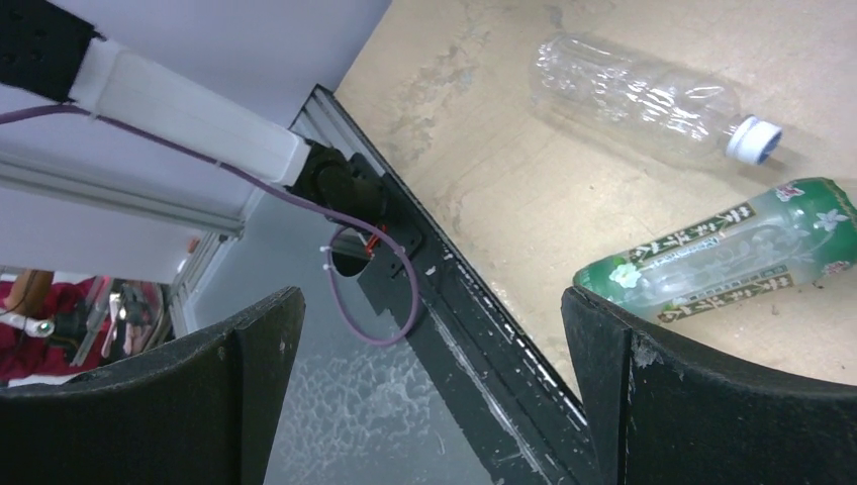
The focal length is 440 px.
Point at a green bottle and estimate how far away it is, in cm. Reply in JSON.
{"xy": [777, 241], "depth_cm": 26.7}
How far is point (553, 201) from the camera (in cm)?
43.7
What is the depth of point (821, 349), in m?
0.292
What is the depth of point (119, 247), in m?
0.922
